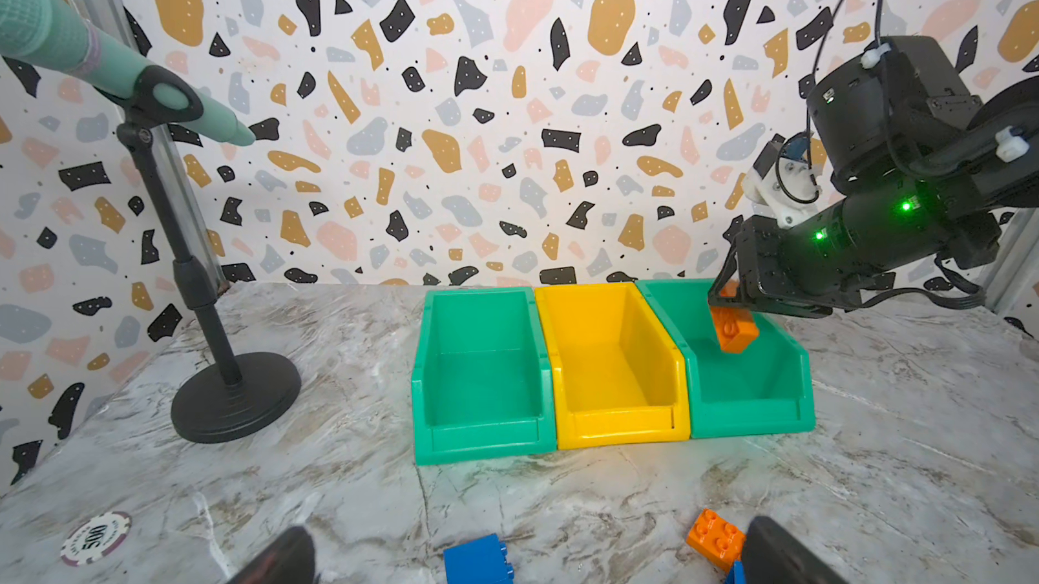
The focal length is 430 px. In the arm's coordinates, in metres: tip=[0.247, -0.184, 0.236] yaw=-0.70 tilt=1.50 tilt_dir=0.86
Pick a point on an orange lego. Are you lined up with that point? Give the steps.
Orange lego: at (735, 329)
Spot straight below the gripper: below the picture
Gap right in the picture ≈ 0.216 m
Gap up in the picture ≈ 0.298 m
Picture right, in the arm's axes = (cos(yaw), sin(yaw)) = (cos(-0.70), sin(-0.70)) = (0.765, -0.644)
Picture up, in the arm's axes = (-sin(yaw), cos(yaw)) = (0.644, 0.765)
Move = gap right × picture right + gap up × picture up = 0.216 × (0.765, -0.644) + 0.298 × (0.644, 0.765) = (0.357, 0.089) m
Target = tip + move = (0.247, -0.184) + (0.357, 0.089) = (0.604, -0.095) m
Length of the move = √(0.357² + 0.089²) = 0.368 m
Lined up (within 0.02 m)? 0.368 ≥ 0.02, so no
